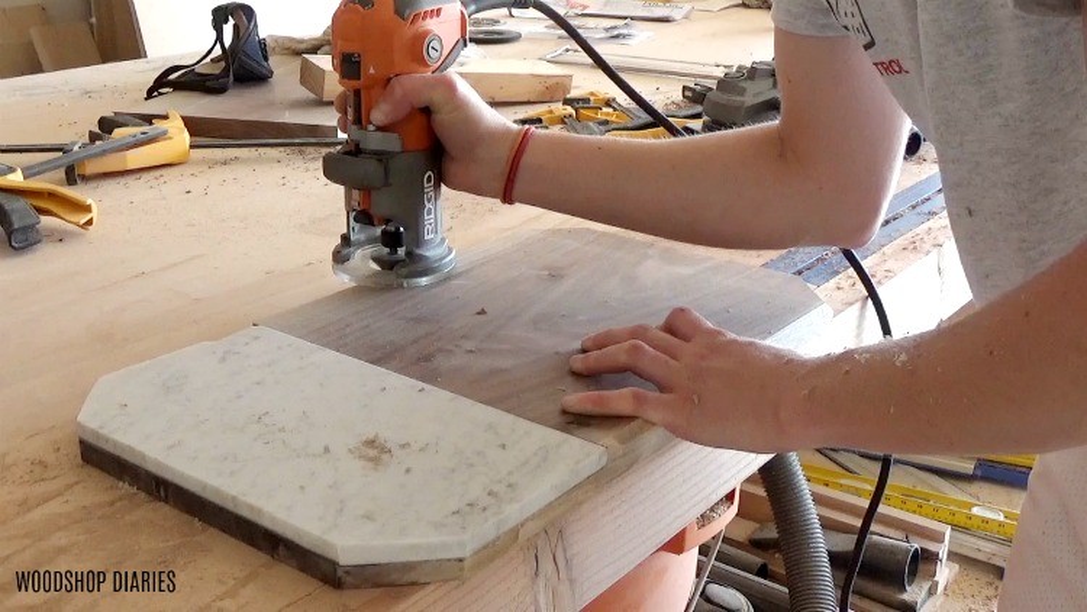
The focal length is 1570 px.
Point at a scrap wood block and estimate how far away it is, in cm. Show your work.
Pixel: (516, 80)
Endpoints: (454, 71), (573, 84)
Size in pixels = sqrt((573 - 454)**2 + (84 - 71)**2) = 120 px
Real size ~ 13.4 cm
Depth = focal length * real size / size in pixels = 1570 * 13.4 / 120 = 175.3 cm
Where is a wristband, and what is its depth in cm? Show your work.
Pixel: (515, 163)
Endpoints: (503, 203), (526, 125)
Size in pixels = sqrt((526 - 503)**2 + (203 - 125)**2) = 81 px
Real size ~ 6.2 cm
Depth = focal length * real size / size in pixels = 1570 * 6.2 / 81 = 120.2 cm
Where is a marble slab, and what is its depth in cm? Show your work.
Pixel: (331, 448)
Endpoints: (87, 400), (596, 470)
Size in pixels = sqrt((596 - 87)**2 + (470 - 400)**2) = 514 px
Real size ~ 30.3 cm
Depth = focal length * real size / size in pixels = 1570 * 30.3 / 514 = 92.6 cm
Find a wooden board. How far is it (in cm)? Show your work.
Pixel: (542, 316)
Endpoints: (268, 325), (808, 290)
Size in pixels = sqrt((808 - 268)**2 + (325 - 290)**2) = 541 px
Real size ~ 38.2 cm
Depth = focal length * real size / size in pixels = 1570 * 38.2 / 541 = 110.9 cm
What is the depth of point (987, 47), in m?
0.929
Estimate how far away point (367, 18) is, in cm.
107.8
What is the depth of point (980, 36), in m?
0.929
